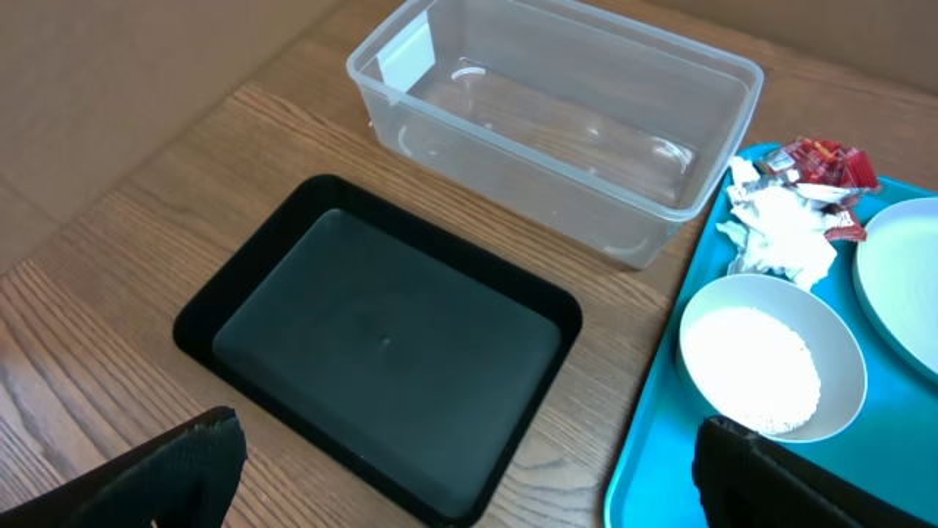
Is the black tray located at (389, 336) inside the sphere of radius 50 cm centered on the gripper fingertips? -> yes
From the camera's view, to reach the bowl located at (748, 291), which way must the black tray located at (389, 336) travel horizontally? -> right
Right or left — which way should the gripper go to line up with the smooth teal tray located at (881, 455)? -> right
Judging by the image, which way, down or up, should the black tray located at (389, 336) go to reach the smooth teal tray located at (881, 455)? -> down
